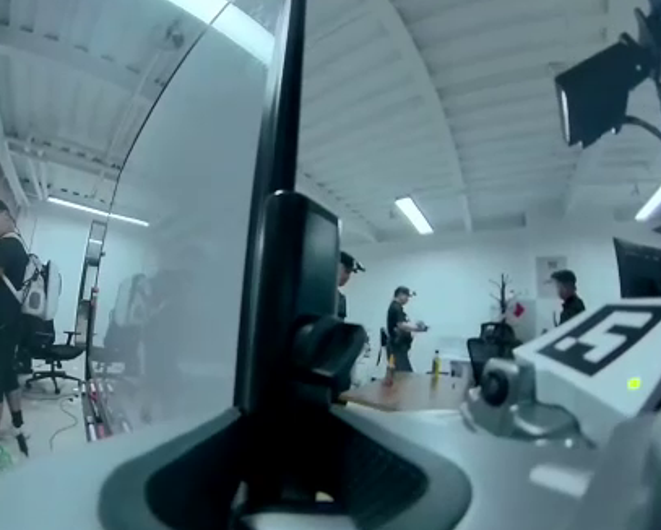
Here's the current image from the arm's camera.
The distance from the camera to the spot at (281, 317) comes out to 0.08 meters.
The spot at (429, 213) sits 3.28 meters from the camera.
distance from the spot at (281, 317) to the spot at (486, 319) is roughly 3.44 meters
